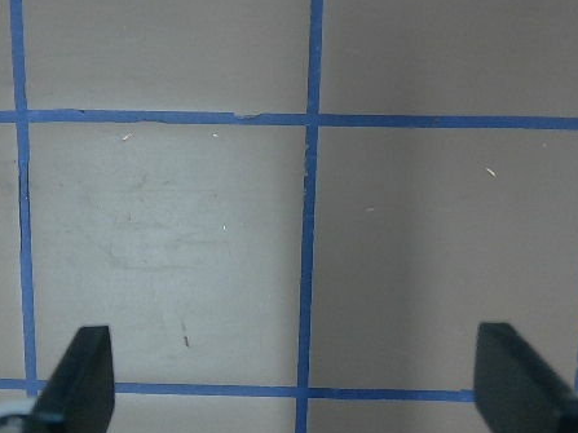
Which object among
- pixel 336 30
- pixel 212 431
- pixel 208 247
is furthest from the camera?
pixel 212 431

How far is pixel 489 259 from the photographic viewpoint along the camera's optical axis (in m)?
0.523

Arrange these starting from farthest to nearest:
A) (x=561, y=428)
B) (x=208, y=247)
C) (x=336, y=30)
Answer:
(x=208, y=247) > (x=336, y=30) > (x=561, y=428)

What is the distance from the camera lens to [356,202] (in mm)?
509

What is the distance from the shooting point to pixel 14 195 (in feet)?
1.629

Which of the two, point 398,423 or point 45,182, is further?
point 398,423

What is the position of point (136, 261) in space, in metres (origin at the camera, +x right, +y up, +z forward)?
(-0.130, -0.039, 0.512)

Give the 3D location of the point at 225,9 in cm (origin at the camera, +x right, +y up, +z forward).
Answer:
(-5.0, 16.5, 47.3)

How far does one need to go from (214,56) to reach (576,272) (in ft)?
1.156

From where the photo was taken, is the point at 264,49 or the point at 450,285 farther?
the point at 450,285

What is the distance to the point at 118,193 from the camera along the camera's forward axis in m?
0.499

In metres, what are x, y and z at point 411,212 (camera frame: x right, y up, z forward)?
(0.102, 0.004, 0.512)

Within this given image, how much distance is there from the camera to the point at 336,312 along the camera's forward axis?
52.7 centimetres

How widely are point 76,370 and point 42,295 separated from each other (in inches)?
17.06

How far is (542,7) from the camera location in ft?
1.584

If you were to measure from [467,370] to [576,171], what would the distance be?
192 millimetres

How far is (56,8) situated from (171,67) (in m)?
0.103

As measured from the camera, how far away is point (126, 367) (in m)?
0.531

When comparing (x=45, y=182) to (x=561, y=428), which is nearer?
(x=561, y=428)

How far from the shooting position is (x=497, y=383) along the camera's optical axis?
137 millimetres

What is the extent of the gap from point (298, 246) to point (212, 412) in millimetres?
170

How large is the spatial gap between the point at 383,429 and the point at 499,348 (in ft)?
1.469

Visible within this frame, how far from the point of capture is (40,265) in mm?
510
